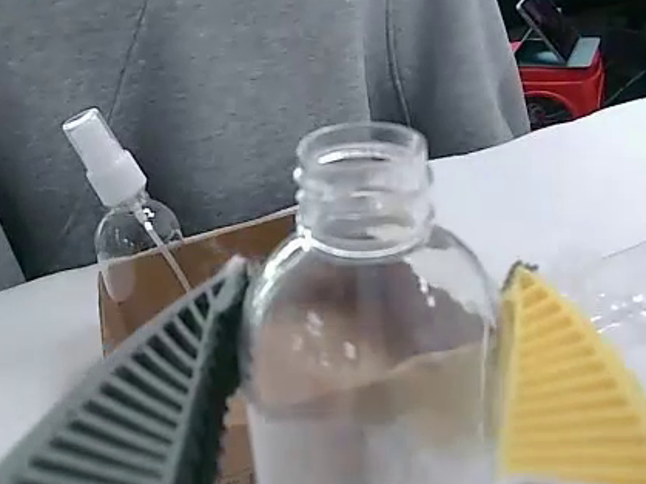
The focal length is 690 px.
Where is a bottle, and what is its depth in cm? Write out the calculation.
Location: (367, 344)
Edge pixels: (244, 322), (497, 322)
Size in pixels = 497 - 244 = 253 px
True size ≈ 4.0 cm
Distance from the camera = focal length · true size / size in pixels = 690 · 4.0 / 253 = 10.9 cm
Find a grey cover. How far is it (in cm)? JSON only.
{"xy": [216, 53], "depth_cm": 53.1}
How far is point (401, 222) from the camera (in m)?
0.109
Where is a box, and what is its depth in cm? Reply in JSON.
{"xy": [124, 318], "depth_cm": 36.5}
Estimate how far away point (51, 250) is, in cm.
55.6
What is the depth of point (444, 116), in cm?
61.7
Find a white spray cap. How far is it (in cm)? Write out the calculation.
Location: (114, 174)
Edge pixels: (87, 167), (121, 146)
Size in pixels = √((121 - 87)² + (167 - 146)²) = 40 px
True size ≈ 1.8 cm
Distance from the camera = focal length · true size / size in pixels = 690 · 1.8 / 40 = 31.1 cm
